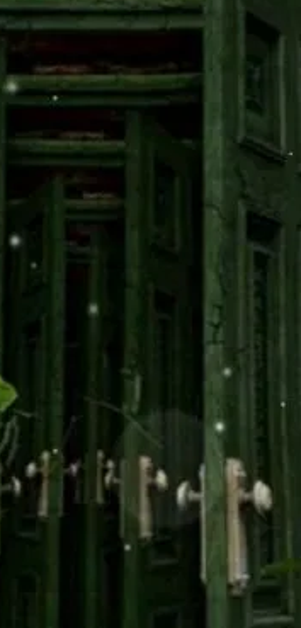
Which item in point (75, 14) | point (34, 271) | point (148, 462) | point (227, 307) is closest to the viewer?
point (227, 307)

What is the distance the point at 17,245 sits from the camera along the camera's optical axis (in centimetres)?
609

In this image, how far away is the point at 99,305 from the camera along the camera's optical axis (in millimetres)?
7084

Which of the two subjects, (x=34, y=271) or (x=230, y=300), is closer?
(x=230, y=300)

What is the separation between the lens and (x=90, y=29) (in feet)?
12.4

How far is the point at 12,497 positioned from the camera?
568 centimetres

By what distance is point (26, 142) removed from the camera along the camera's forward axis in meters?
5.50

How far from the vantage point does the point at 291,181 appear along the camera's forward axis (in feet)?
10.9

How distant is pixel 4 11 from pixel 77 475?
14.7 ft

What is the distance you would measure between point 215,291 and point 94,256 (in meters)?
4.17

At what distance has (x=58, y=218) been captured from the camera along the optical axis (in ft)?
17.7

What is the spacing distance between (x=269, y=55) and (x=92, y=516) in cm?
438

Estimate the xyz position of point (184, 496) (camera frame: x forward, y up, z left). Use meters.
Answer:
(3.44, -0.51, -0.10)

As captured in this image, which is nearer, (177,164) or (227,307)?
(227,307)

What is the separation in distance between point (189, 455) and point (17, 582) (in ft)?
3.95

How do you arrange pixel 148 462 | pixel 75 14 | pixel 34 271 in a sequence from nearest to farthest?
pixel 75 14, pixel 148 462, pixel 34 271

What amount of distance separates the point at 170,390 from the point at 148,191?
0.88m

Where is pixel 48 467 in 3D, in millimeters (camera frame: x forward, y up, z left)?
(5652, -708, 472)

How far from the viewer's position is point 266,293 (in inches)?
129

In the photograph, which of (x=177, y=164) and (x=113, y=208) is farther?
(x=113, y=208)

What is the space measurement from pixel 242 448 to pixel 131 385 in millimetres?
1972

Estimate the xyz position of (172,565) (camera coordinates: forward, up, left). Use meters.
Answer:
(4.93, -1.02, -0.09)

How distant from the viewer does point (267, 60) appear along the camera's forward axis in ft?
10.8
